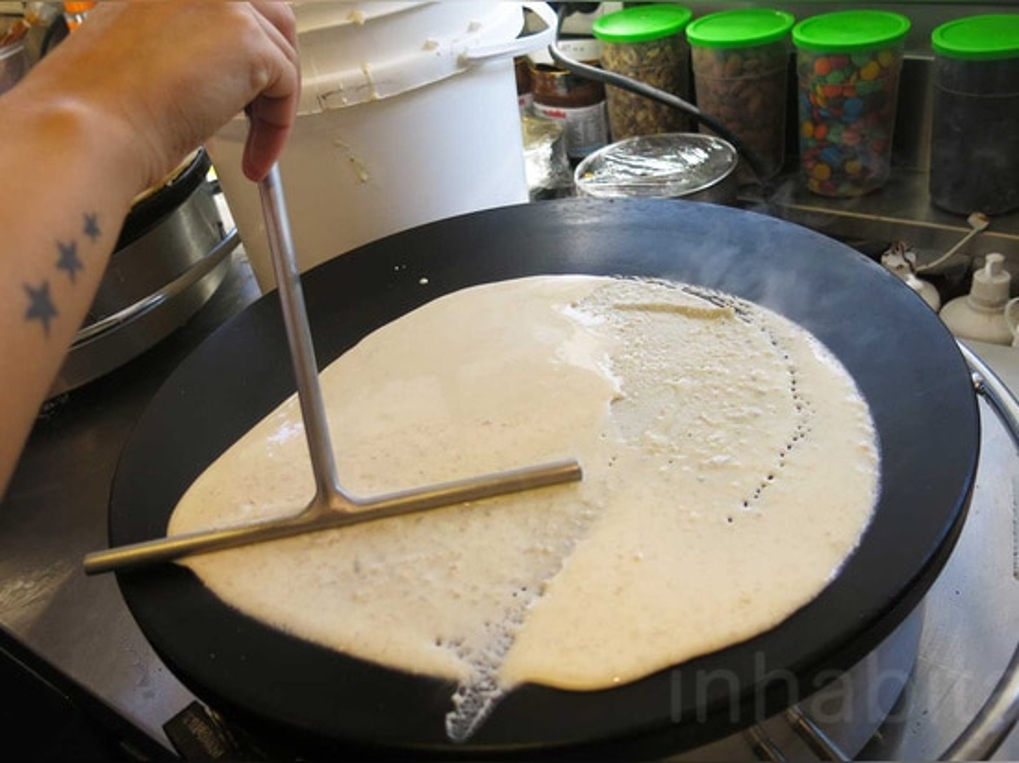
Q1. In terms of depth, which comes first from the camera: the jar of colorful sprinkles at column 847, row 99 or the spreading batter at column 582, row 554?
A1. The spreading batter.

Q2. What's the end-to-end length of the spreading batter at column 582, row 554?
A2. close to 36 cm

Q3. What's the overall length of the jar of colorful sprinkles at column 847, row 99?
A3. Probably 13 cm.

